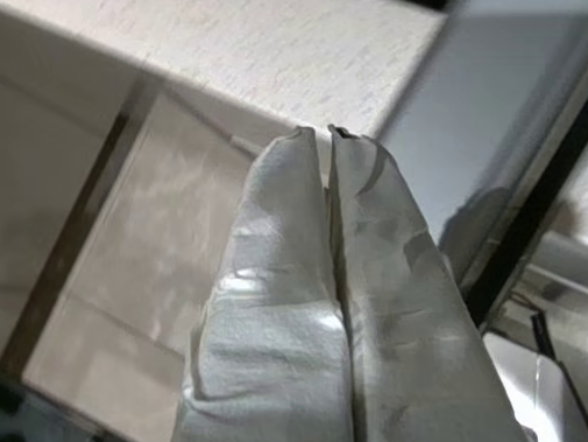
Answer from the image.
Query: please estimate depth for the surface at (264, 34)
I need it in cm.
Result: It's about 48.1 cm away.
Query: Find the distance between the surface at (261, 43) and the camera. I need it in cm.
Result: Around 48.1 cm.
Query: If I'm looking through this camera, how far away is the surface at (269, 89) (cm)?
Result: Depth: 47.5 cm.
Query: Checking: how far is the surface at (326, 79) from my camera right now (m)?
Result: Roughly 0.466 m from the viewpoint.
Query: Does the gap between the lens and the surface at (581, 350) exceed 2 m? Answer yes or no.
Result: no
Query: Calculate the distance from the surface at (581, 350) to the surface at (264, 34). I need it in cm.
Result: Straight line: 90.6 cm.
